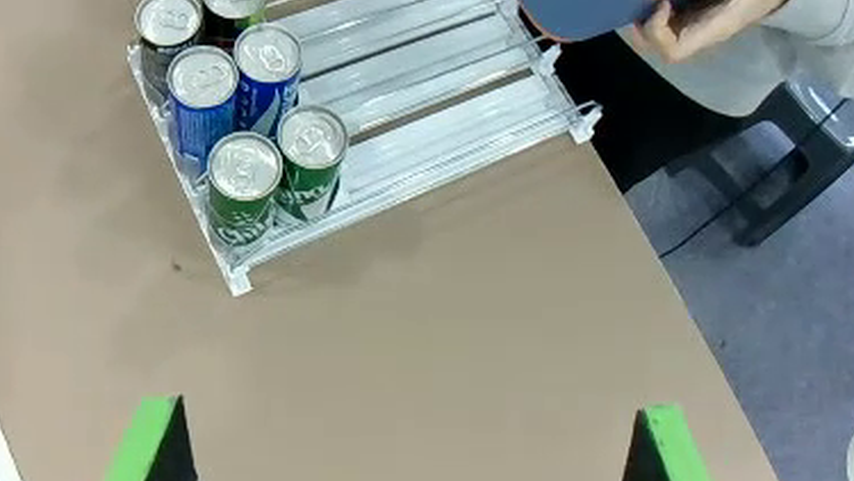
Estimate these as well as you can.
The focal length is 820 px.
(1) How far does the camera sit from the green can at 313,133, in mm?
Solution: It's roughly 582 millimeters from the lens.
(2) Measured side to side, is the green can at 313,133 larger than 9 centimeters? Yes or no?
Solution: no
